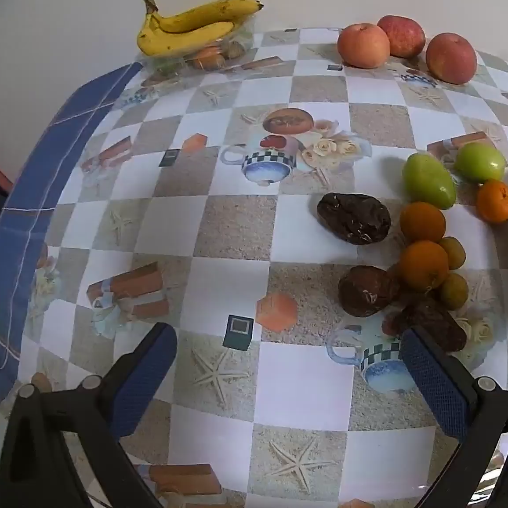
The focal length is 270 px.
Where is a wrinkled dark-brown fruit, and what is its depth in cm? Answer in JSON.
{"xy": [358, 219], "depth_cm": 18.6}
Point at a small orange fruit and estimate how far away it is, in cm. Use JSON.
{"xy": [422, 265], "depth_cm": 16.7}
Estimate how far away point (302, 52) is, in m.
0.340
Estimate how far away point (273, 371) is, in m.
0.178
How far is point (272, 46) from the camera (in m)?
0.361
